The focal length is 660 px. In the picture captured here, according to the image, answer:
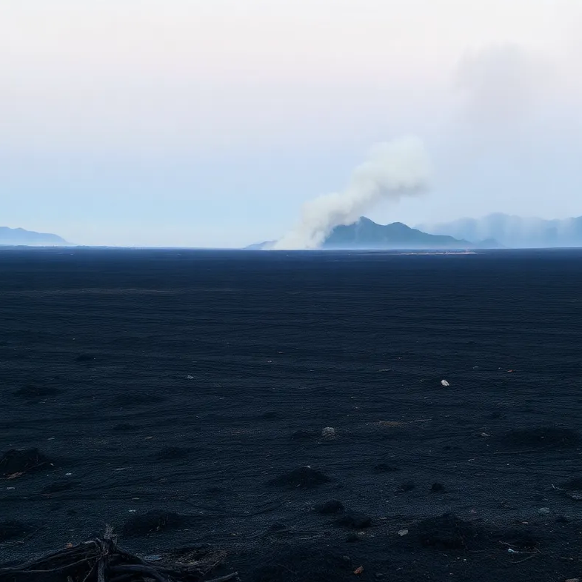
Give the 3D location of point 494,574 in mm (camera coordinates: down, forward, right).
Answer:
(2845, 6623, 2052)

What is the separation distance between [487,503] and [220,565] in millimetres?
3646

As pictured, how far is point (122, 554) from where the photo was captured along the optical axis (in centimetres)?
676

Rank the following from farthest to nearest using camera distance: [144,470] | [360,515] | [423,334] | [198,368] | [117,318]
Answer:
[117,318] > [423,334] > [198,368] > [144,470] > [360,515]

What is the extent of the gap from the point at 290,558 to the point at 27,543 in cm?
324

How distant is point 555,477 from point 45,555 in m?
6.86

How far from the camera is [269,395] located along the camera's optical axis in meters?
15.4

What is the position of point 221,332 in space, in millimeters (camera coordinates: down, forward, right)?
(1643, 25987, -2710)

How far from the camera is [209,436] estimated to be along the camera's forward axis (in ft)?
40.0

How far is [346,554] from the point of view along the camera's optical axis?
7.07m

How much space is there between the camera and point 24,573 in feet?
22.2

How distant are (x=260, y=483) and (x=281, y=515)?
1307 mm

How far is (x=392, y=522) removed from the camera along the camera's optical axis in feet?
26.2

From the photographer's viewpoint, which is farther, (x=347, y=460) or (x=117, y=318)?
(x=117, y=318)

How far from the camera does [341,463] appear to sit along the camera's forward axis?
10.5m

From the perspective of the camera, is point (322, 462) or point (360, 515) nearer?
point (360, 515)

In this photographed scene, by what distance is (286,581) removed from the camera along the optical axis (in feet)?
21.3

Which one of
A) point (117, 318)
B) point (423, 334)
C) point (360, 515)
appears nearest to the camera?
point (360, 515)

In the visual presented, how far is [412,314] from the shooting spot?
31.4 meters

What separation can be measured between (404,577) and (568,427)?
6.76m

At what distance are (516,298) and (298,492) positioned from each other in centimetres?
3208

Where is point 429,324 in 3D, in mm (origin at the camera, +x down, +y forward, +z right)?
(1427, 27512, 5860)

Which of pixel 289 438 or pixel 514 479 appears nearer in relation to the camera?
pixel 514 479
